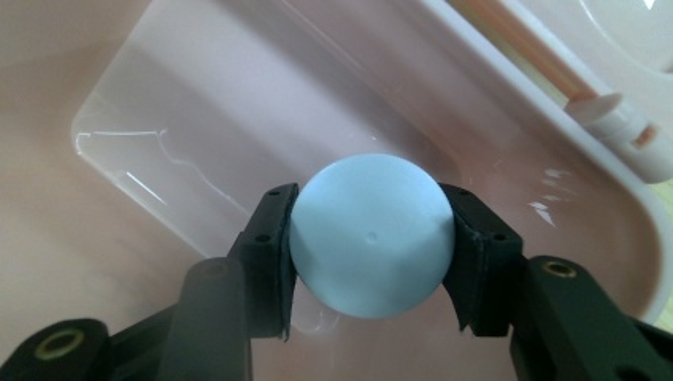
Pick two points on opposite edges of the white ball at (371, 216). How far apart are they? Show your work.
Physical span ≈ 4.0 cm
Edge pixels: (371, 154), (371, 316)
Span in pixels = 316 - 154 = 162 px
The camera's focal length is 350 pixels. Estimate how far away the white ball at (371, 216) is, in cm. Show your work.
Distance = focal length × physical span / span in pixels = 350 × 4.0 / 162 = 8.6 cm
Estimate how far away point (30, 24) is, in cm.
14.9
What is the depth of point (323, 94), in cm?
19.7
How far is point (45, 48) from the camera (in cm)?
16.1
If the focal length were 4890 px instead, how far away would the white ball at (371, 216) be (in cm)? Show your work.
Distance = focal length × physical span / span in pixels = 4890 × 4.0 / 162 = 120.7 cm
